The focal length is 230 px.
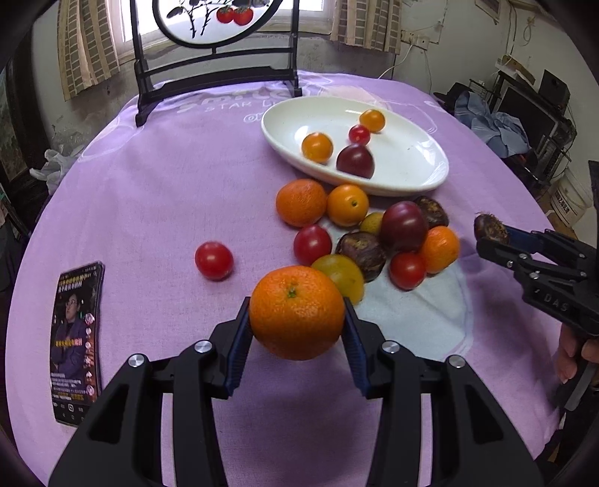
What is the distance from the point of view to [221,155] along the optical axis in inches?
10.51

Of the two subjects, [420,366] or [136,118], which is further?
[136,118]

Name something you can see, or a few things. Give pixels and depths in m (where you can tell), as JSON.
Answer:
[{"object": "phone", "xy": [76, 341]}, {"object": "black-framed painted screen", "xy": [217, 56], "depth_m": 0.339}, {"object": "dark purple tomato", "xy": [355, 161], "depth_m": 0.208}, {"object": "orange mandarin", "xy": [296, 311], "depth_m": 0.089}, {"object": "white oval plate", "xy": [404, 165], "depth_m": 0.273}, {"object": "red cherry tomato", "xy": [359, 135], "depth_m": 0.268}]

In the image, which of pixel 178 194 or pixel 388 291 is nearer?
pixel 388 291

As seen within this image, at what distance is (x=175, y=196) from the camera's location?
0.725 ft

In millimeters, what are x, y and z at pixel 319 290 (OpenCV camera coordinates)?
(10, 19, 96)

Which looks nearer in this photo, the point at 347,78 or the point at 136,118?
the point at 136,118

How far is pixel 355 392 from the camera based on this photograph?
0.13 m

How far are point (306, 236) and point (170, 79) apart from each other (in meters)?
1.16

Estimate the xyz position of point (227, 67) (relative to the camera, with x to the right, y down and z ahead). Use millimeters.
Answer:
(-320, -840, 804)

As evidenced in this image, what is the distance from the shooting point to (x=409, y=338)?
0.15m

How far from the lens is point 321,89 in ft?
1.42

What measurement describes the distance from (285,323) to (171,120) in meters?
0.42

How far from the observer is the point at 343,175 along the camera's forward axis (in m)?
0.19

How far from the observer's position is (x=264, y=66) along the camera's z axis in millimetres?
390

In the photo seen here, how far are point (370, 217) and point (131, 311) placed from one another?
0.22 m

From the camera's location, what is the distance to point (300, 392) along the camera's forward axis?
0.13 meters

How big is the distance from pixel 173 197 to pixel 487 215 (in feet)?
1.04
